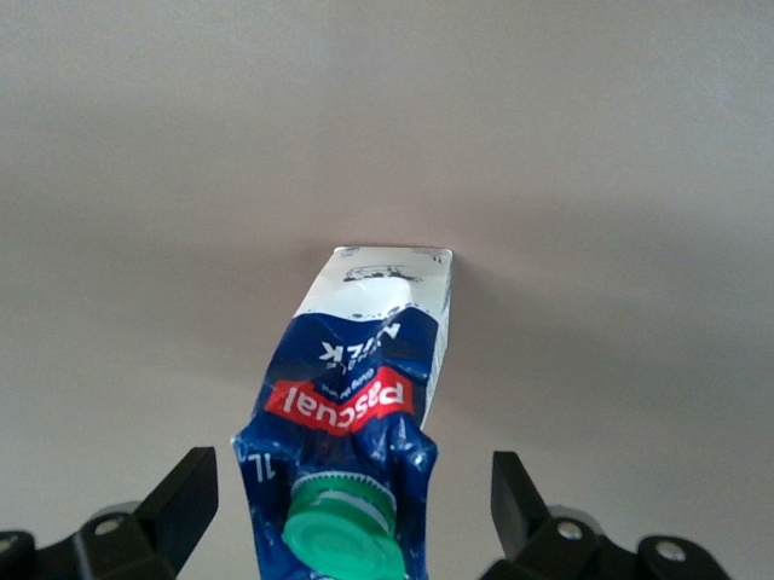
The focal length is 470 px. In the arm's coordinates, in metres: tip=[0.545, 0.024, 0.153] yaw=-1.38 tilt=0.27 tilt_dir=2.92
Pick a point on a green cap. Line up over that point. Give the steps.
Green cap: pixel (340, 528)
Going straight down, the gripper lands at: (358, 462)
Offset right in the picture ≈ 0.003 m
Offset up in the picture ≈ 0.016 m (as if seen from straight overhead; perspective puts the point's pixel below the landing spot)
Picture right, in the arm's axes = (cos(yaw), sin(yaw)) = (cos(-1.38), sin(-1.38)) = (0.190, -0.982)
Picture up, in the arm's axes = (-sin(yaw), cos(yaw)) = (0.982, 0.190)
Move = offset right * picture right + offset up * picture up = 0.003 * (0.190, -0.982) + 0.016 * (0.982, 0.190) = (0.016, 0.000) m
Goal = tip + move = (0.545, 0.024) + (0.016, 0.000) = (0.561, 0.024) m
Length of the move = sqrt(0.016^2 + 0.000^2) = 0.016 m
Lined up to begin with (within 0.02 m)? 0.016 < 0.02, so yes
